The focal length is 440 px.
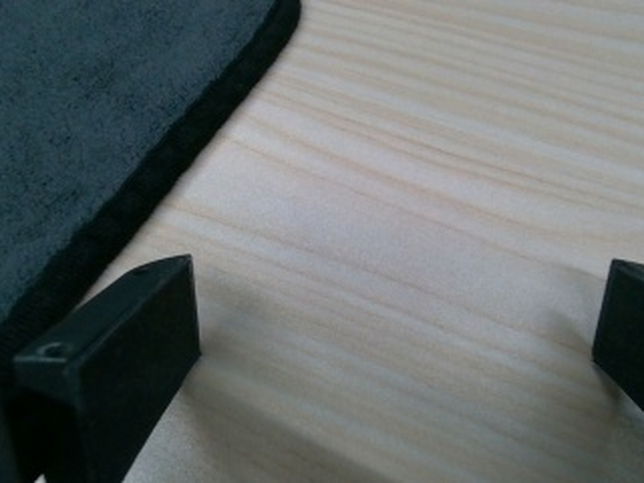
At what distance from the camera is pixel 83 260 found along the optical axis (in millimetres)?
109

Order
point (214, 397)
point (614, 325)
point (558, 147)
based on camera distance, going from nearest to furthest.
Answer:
point (614, 325) → point (214, 397) → point (558, 147)

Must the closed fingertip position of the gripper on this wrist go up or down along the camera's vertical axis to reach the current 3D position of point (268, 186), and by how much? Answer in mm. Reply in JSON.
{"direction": "up", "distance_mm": 22}

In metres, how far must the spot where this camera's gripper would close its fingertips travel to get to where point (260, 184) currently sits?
0.04

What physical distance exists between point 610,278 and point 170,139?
111 millimetres

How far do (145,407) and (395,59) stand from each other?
123mm

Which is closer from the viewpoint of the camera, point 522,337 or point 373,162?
point 522,337

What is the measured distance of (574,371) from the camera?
9.3cm

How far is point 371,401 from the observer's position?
3.65 inches

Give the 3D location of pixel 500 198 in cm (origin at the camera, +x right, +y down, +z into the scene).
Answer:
(4.8, -1.2, 11.4)

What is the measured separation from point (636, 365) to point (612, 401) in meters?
0.03

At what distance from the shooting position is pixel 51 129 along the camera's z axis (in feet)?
0.42

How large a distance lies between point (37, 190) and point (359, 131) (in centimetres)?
8.7

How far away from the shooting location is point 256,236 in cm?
11.3

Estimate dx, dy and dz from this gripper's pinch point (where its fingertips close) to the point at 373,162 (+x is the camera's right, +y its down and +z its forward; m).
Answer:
(-0.002, -0.029, 0.011)

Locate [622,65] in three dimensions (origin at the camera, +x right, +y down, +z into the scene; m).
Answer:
(0.098, -0.057, 0.135)

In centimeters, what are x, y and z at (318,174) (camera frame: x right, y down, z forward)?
(-0.1, -1.9, 12.1)

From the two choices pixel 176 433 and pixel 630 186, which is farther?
pixel 630 186

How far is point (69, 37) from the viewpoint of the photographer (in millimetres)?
148

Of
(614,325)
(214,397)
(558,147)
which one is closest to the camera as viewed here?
(614,325)

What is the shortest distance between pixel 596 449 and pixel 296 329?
0.222 ft

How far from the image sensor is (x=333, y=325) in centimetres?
10.1

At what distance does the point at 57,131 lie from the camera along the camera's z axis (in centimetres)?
12.8

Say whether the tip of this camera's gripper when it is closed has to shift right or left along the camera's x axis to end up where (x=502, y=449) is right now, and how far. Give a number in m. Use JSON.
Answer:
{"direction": "right", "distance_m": 0.020}

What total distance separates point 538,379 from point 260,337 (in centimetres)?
6.2

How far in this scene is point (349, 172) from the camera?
12.1 centimetres
